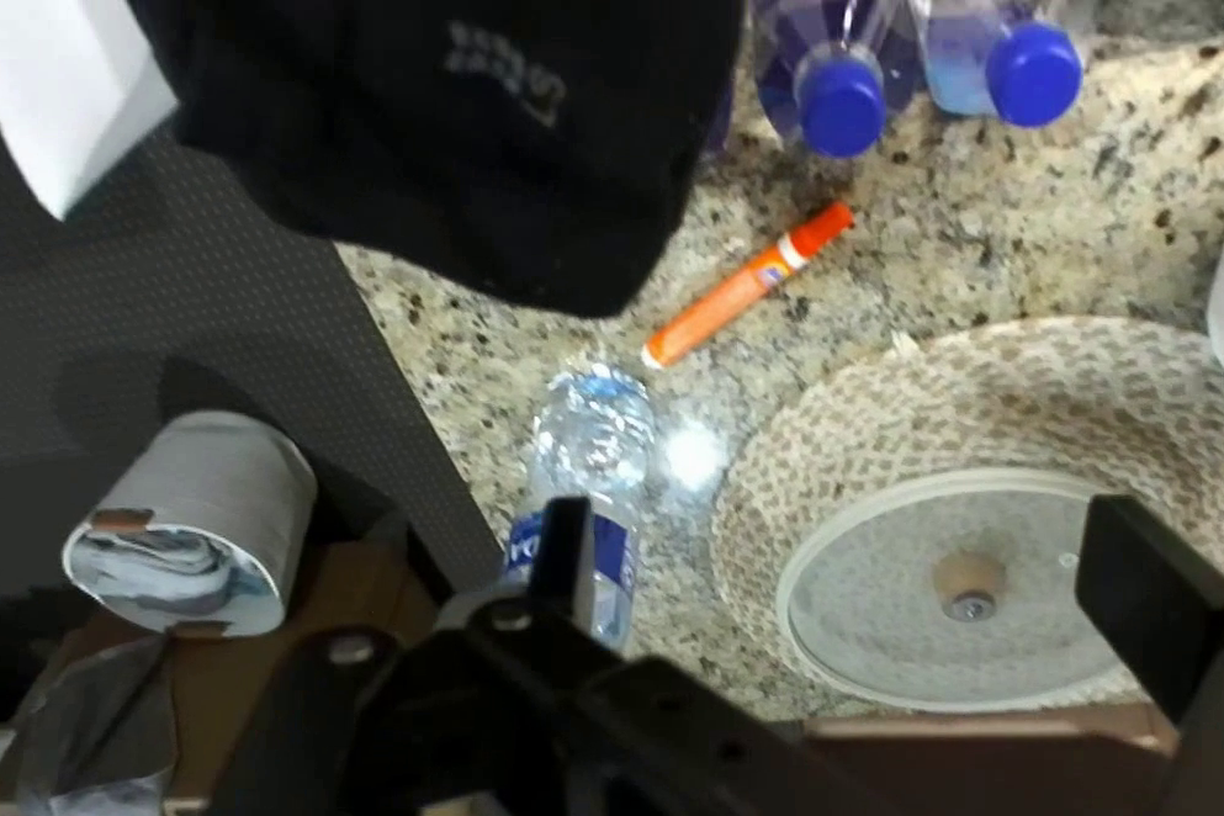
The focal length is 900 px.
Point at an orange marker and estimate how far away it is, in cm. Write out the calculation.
Position in the image: (732, 297)
Endpoints: (645, 362), (848, 209)
Apparent size = √((848 - 645)² + (362 - 209)²) = 254 px
Actual size ≈ 12.9 cm
Depth = focal length · actual size / apparent size = 900 · 12.9 / 254 = 45.7 cm
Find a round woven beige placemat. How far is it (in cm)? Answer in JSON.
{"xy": [1093, 398], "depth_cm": 48.4}
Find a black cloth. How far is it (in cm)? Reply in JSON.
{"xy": [464, 133], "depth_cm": 16.0}
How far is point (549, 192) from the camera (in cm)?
16.5
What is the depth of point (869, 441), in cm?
51.7
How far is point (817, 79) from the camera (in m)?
0.330
